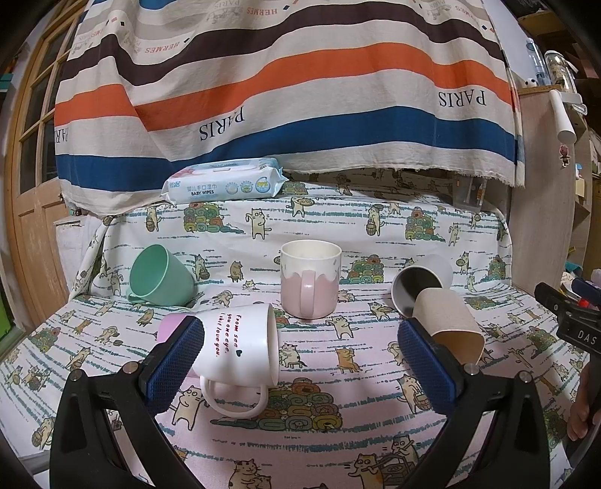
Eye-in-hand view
What is the true 3D distance from the spot at (289, 55) to the spot at (487, 225)? Roughly is fine.
567 mm

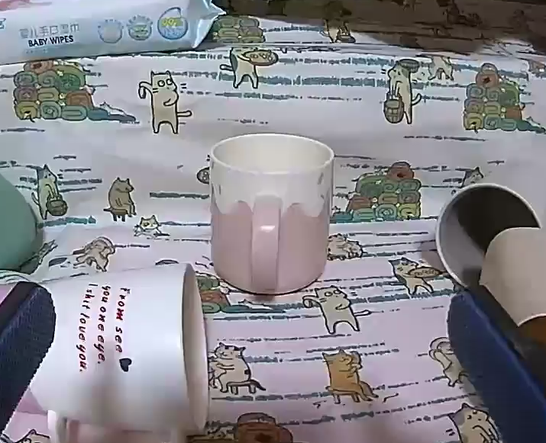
What is the true 3D distance from the spot at (391, 275) to the spot at (53, 194)? Roughly is fine.
288 mm

